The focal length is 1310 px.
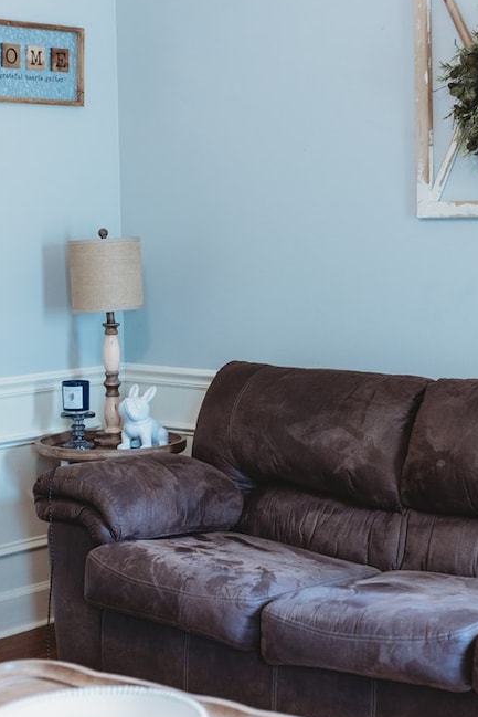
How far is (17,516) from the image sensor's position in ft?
14.8

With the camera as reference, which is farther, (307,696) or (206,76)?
(206,76)

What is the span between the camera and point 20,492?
4514 mm

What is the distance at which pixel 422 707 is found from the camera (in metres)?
2.97

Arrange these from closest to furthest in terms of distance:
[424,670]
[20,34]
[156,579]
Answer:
[424,670] < [156,579] < [20,34]

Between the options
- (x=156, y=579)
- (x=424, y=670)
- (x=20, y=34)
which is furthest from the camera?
(x=20, y=34)

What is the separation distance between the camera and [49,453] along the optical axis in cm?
426

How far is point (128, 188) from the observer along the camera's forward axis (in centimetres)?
485

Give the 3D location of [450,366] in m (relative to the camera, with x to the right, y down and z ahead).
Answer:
(0.65, 0.02, 3.98)

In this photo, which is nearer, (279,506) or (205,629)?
(205,629)

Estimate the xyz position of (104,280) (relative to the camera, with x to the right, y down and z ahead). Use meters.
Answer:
(-0.44, -0.26, 4.33)

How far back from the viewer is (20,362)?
455cm

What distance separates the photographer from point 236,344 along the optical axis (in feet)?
14.9

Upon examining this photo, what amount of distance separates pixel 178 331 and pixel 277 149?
77 cm

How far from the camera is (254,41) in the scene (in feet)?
14.5

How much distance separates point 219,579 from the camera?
334 centimetres

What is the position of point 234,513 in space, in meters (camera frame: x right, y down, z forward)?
(-0.01, 0.47, 3.97)

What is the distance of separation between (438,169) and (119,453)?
133cm

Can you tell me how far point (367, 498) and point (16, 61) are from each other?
1932 mm

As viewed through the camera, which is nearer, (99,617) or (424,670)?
(424,670)

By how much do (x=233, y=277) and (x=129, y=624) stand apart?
55.9 inches

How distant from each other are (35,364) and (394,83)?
1571mm

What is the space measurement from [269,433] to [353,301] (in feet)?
1.88
